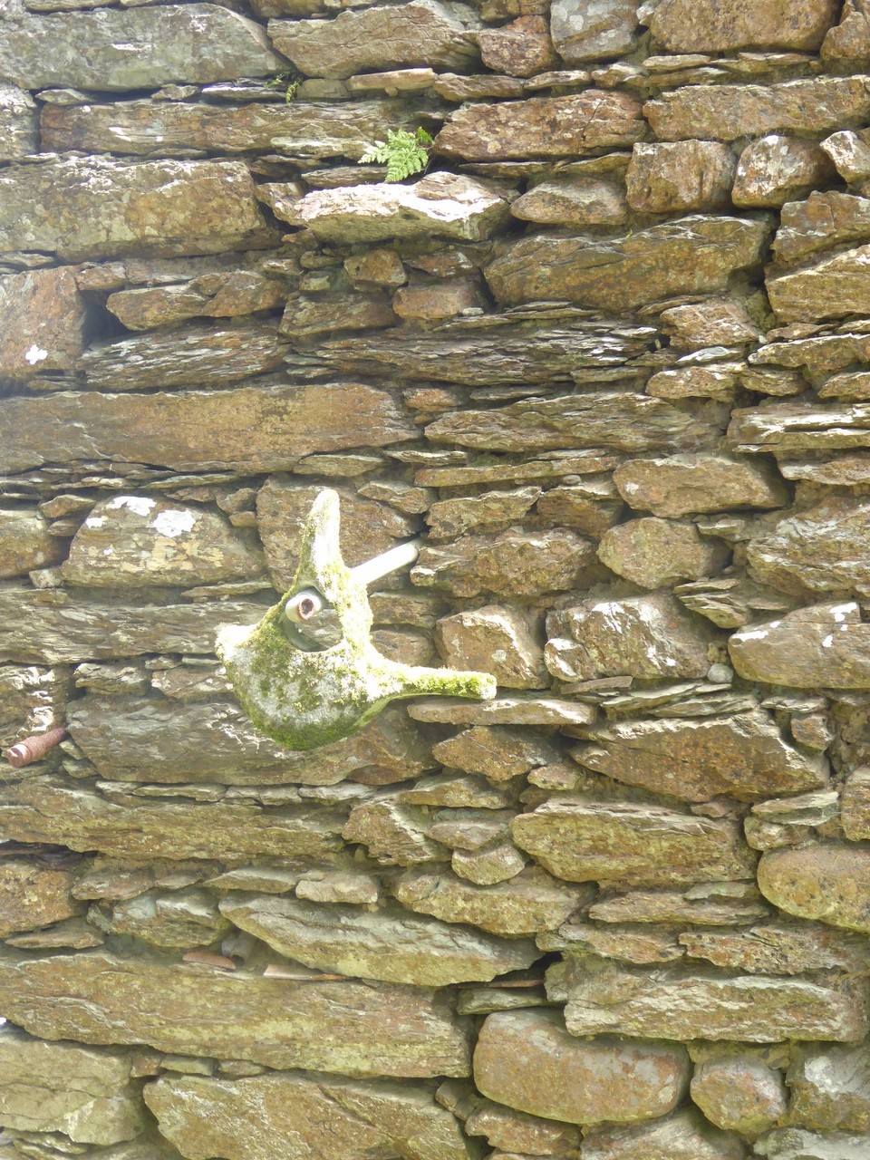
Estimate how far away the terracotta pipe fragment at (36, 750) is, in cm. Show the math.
Edges: (7, 761), (68, 732)
True span: about 27.9 cm
Span in the image = sqrt((68 - 7)^2 + (761 - 732)^2) = 68 px
Focal length: about 980 px
Depth = focal length * true span / span in the image = 980 * 27.9 / 68 = 402.1 cm
